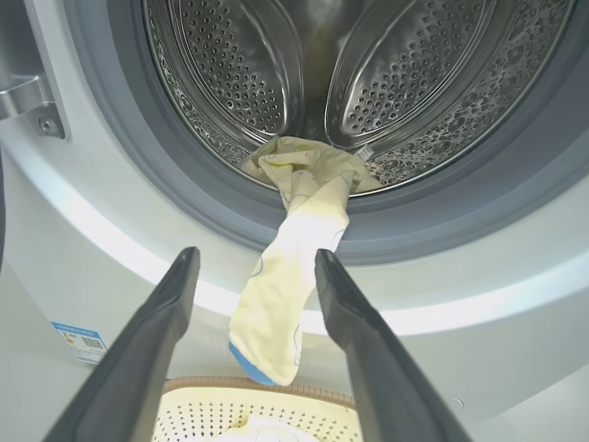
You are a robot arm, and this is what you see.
less depth (the spot at [515, 423] vs the grey gasket near [173, 170]) = grey gasket near [173, 170]
the spot at [96, 158] distance from viewpoint (centimeters) = 19
line length the grey gasket near [173, 170] to the spot at [315, 181] (centimeters) = 14
